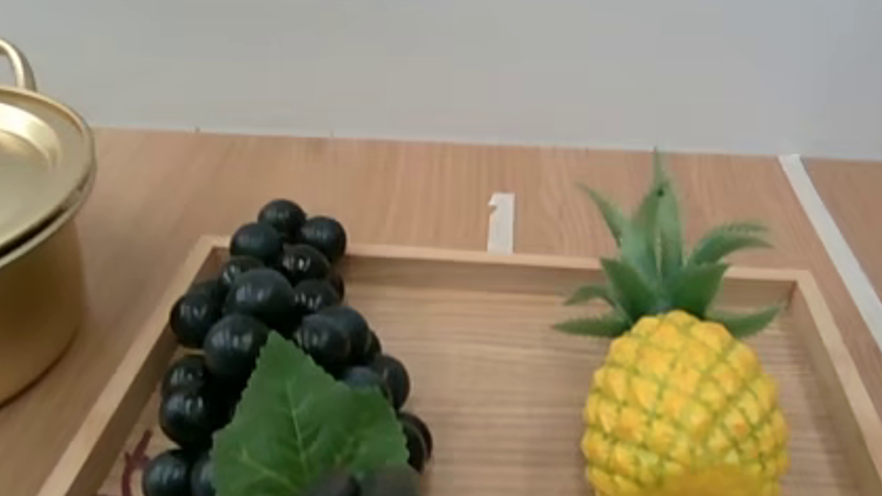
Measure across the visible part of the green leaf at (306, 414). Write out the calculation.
Actual size ≈ 4.7 cm
Endpoints: (212, 460), (372, 384)
Apparent size = √((372 - 212)² + (460 - 384)²) = 177 px
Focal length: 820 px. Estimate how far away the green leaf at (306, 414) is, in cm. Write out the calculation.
Distance = focal length × actual size / apparent size = 820 × 4.7 / 177 = 21.8 cm
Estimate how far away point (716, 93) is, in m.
0.46
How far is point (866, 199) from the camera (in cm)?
43.6
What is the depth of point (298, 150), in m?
0.48
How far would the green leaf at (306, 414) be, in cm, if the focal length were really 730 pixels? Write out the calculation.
Distance = focal length × actual size / apparent size = 730 × 4.7 / 177 = 19.4 cm
